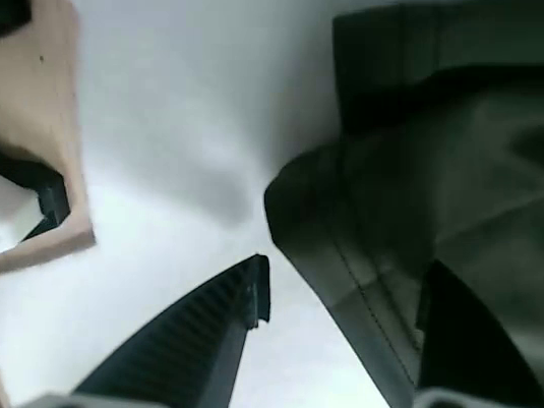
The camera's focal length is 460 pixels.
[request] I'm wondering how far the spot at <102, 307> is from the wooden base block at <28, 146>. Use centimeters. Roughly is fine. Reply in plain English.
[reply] In the real scene, the wooden base block at <28, 146> and the spot at <102, 307> are separated by 6 centimeters, point to point.
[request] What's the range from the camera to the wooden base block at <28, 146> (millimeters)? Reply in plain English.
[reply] The camera sees the wooden base block at <28, 146> at a depth of 132 millimeters.
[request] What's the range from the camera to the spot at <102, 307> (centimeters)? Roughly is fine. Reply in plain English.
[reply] The distance from the camera to the spot at <102, 307> is 16 centimeters.
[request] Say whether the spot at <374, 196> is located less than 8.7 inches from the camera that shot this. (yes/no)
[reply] Yes.
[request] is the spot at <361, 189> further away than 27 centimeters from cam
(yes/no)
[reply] No.
